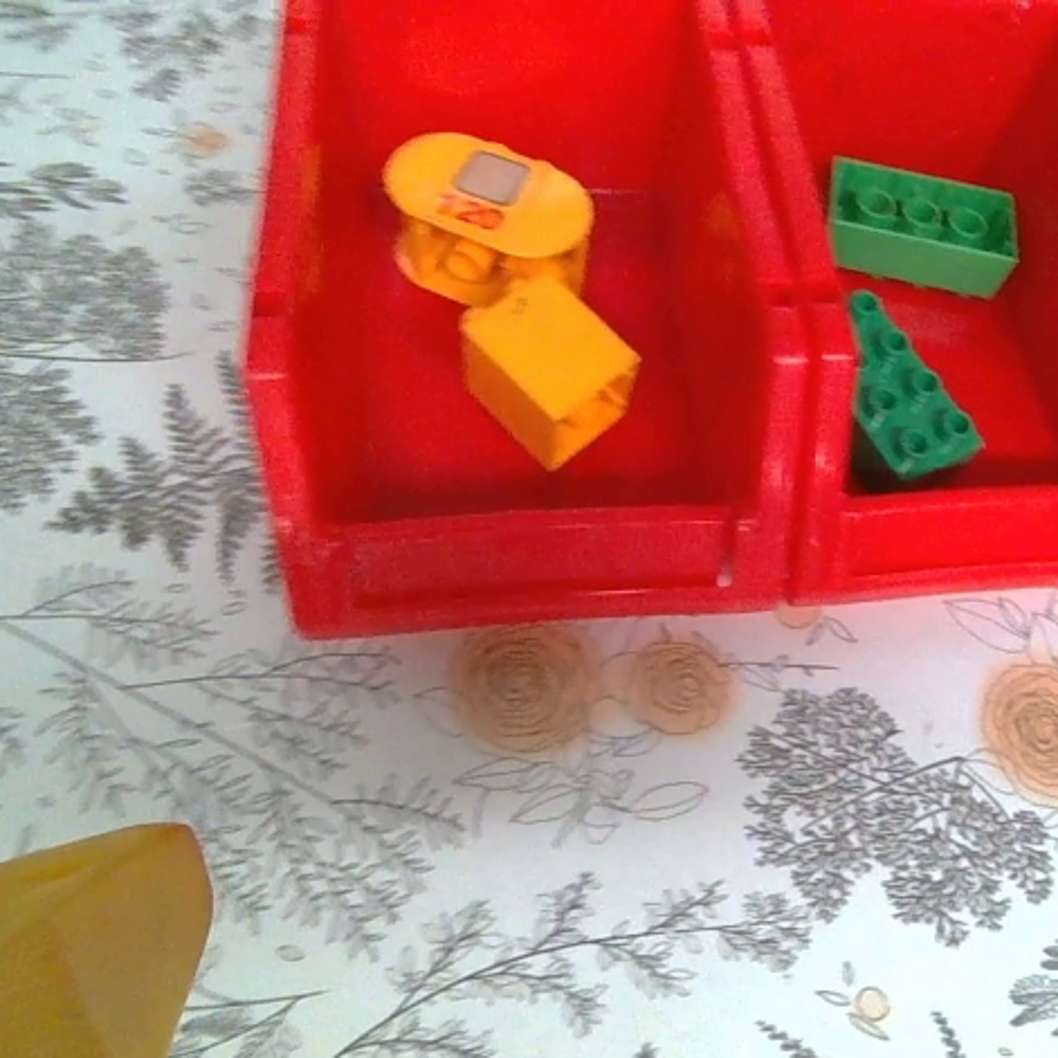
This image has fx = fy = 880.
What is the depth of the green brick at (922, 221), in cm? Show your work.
True size: about 3.8 cm
Opposite edges: (910, 281), (932, 177)
Apparent size = sqrt((932 - 910)^2 + (281 - 177)^2) = 106 px
Depth = focal length * true size / apparent size = 880 * 3.8 / 106 = 31.5 cm
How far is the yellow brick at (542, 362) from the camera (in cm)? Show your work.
True size: about 5.0 cm
Opposite edges: (487, 307), (608, 428)
Apparent size = sqrt((608 - 487)^2 + (428 - 307)^2) = 171 px
Depth = focal length * true size / apparent size = 880 * 5.0 / 171 = 25.7 cm
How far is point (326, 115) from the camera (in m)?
0.227
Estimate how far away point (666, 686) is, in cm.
23.9
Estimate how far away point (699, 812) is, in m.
0.226
